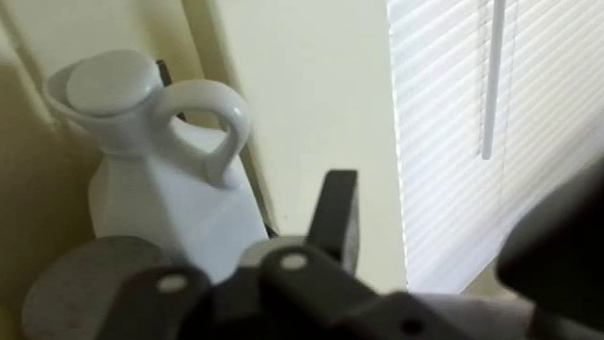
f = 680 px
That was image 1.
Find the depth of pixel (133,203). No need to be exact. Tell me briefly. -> The camera sees pixel (133,203) at a depth of 9 inches.
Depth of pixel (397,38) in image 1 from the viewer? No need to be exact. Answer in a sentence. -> The distance from the camera to pixel (397,38) in image 1 comes out to 20 inches.
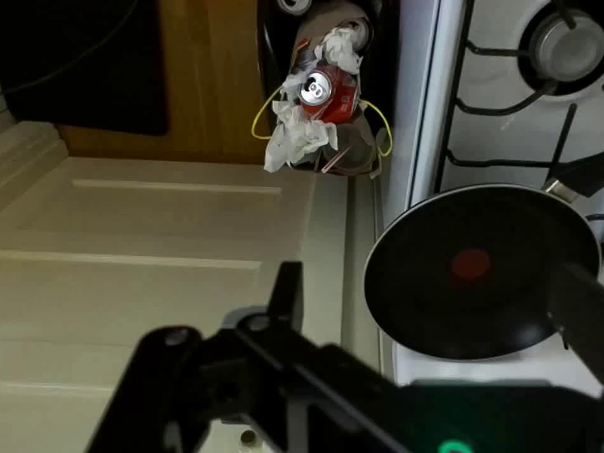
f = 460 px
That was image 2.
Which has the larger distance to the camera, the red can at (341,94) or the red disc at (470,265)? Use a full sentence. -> Depth comparison of the red can at (341,94) and the red disc at (470,265): the farther is the red can.
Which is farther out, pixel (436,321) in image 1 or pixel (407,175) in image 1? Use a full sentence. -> Measured from the camera, the farther of pixel (436,321) in image 1 and pixel (407,175) in image 1 is pixel (407,175) in image 1.
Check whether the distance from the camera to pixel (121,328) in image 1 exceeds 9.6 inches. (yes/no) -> No.
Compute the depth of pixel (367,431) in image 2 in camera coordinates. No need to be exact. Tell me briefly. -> Pixel (367,431) in image 2 is at a depth of 3 inches.
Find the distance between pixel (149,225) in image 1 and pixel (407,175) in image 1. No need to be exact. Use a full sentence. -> The 3D distance between pixel (149,225) in image 1 and pixel (407,175) in image 1 comes to 16 inches.
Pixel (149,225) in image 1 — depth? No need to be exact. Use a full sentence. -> From where the picture was taken, pixel (149,225) in image 1 is about 9 inches away.
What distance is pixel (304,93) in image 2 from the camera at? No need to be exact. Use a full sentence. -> The z-distance from the camera to pixel (304,93) in image 2 is 28 inches.
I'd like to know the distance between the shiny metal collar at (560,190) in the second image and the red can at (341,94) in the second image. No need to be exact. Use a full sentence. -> distance from the shiny metal collar at (560,190) in the second image to the red can at (341,94) in the second image is roughly 15 inches
